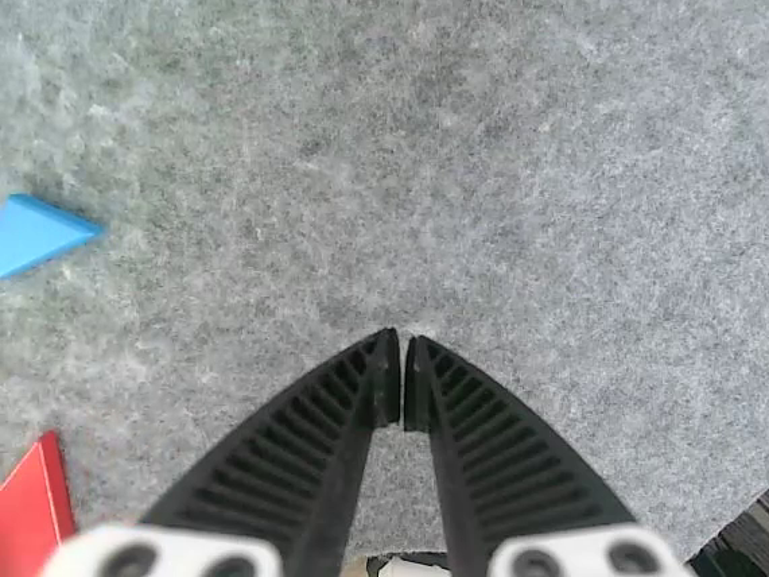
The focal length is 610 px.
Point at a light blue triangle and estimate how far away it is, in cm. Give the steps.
Location: (34, 233)
Endpoints: (26, 194), (53, 257)
Apparent span = √((53 − 26)² + (257 − 194)²) = 69 px
Actual span ≈ 2.4 cm
Distance from the camera = focal length × actual span / apparent span = 610 × 2.4 / 69 = 21.2 cm
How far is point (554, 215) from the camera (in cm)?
21.7
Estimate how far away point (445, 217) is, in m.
0.22
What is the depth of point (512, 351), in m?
0.22
